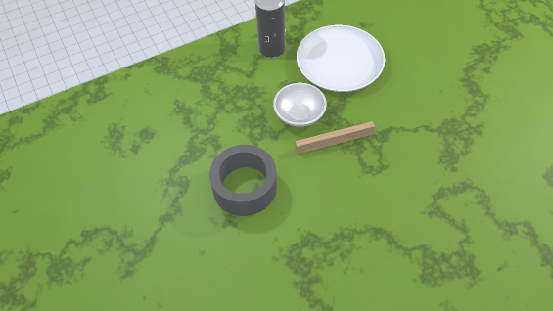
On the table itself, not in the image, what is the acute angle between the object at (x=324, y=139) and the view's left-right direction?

16 deg.

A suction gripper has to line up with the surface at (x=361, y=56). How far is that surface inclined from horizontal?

0 deg.

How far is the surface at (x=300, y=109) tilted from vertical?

89 deg.

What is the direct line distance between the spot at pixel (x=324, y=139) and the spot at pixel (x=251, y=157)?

13 centimetres.

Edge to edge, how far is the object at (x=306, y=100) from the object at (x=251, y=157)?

8 centimetres.

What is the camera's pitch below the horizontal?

58 deg.

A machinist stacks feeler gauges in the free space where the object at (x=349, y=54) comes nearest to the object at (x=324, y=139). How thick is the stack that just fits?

8 centimetres.

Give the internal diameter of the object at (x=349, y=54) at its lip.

16 centimetres.

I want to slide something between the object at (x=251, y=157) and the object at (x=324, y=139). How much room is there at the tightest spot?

5 centimetres.

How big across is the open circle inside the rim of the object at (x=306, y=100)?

9 centimetres.

